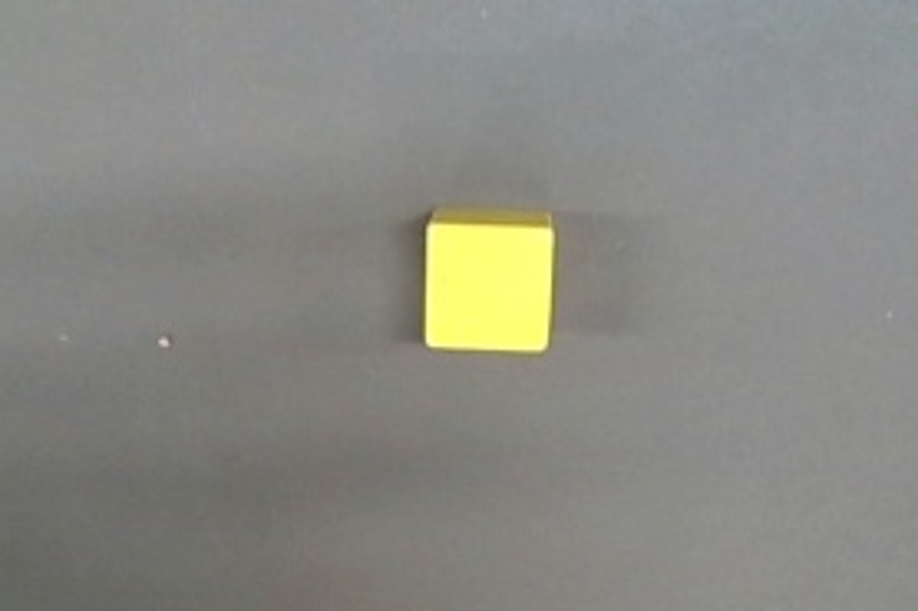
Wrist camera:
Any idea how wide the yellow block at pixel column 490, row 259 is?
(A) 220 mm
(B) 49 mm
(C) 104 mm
B
